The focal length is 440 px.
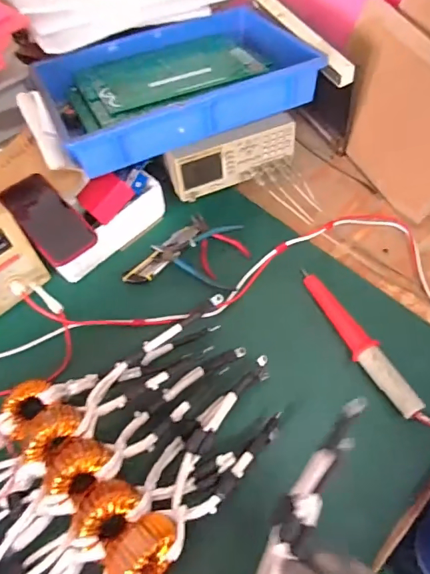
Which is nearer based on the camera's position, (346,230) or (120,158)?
(120,158)

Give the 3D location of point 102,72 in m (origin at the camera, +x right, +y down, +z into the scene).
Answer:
(-0.195, -0.371, 0.749)

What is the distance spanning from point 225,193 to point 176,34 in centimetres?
31.2

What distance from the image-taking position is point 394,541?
504 millimetres

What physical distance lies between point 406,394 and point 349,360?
86 mm

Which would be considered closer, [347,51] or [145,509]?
[145,509]

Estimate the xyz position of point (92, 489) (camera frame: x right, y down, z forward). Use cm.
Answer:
(-13.4, 22.2, 48.8)

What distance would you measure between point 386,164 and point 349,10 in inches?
12.26

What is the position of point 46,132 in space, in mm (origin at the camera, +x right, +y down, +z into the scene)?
(-239, -220, 620)

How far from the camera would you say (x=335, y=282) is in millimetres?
683

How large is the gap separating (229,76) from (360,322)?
1.495ft

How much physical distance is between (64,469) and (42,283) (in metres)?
0.31

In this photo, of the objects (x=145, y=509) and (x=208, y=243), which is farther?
(x=208, y=243)

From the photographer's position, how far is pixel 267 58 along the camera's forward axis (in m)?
0.79

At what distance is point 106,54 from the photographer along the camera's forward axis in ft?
2.51

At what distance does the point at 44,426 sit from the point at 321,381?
360 millimetres

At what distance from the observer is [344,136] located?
80.5 cm

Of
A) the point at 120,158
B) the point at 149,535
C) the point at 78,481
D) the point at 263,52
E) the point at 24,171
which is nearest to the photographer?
the point at 149,535

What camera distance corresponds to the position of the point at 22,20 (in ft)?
2.27

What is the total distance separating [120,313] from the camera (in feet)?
2.28

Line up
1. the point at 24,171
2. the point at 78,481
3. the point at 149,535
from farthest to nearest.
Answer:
1. the point at 24,171
2. the point at 78,481
3. the point at 149,535

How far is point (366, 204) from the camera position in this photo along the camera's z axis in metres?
0.76

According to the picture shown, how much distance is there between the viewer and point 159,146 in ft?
2.12
